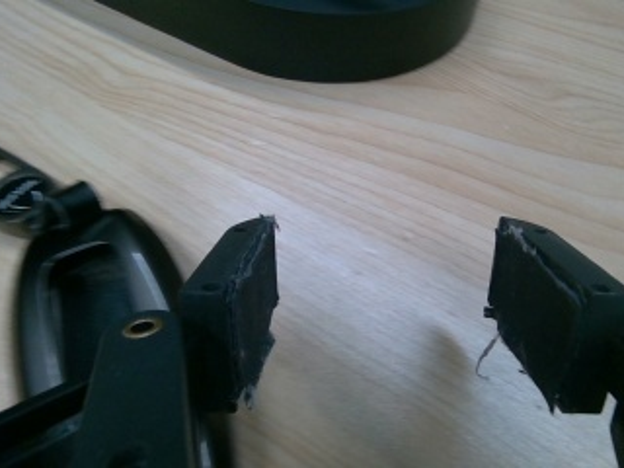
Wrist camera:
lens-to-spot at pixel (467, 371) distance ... 11 cm
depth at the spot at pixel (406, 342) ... 12 cm
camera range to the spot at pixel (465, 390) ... 11 cm
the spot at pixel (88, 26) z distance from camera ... 19 cm
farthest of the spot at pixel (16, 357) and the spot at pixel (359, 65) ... the spot at pixel (359, 65)
